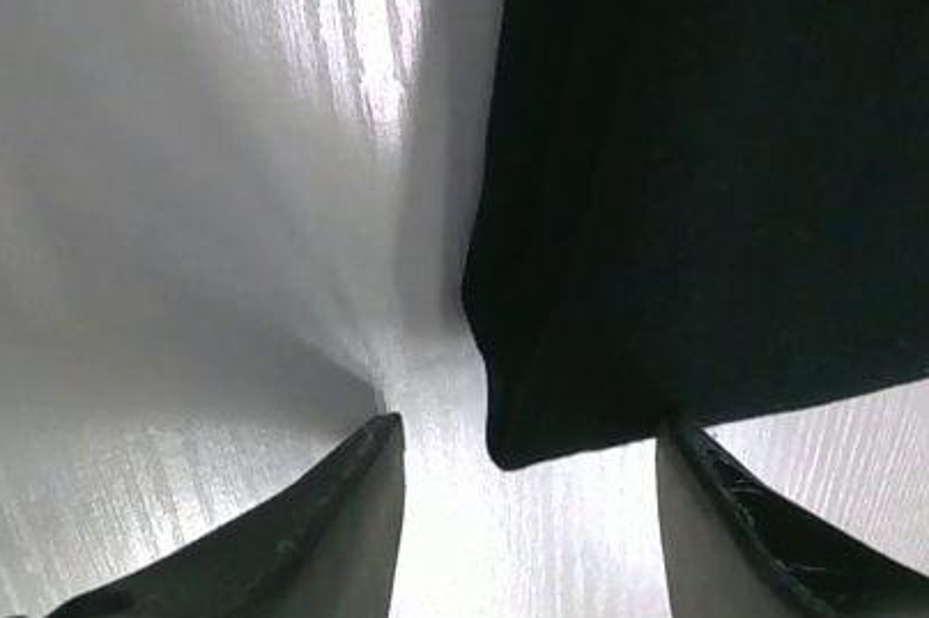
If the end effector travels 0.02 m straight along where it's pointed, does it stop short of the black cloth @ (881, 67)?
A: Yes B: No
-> A
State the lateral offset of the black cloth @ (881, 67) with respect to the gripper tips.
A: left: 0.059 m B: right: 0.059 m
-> B
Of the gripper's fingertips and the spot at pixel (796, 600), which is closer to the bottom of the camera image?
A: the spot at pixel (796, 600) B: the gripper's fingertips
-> A
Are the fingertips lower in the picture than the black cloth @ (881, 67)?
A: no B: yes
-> B
